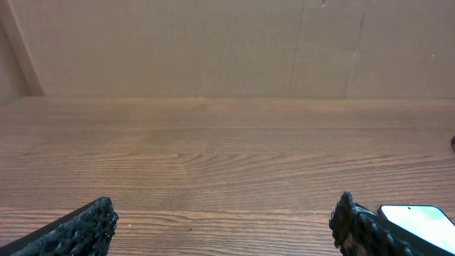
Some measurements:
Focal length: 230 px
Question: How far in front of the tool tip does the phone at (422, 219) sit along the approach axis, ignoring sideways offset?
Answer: approximately 13.0 cm

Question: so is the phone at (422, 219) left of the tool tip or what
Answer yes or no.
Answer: no

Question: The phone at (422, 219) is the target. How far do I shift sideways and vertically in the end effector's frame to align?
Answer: right: 23.6 cm, down: 14.9 cm

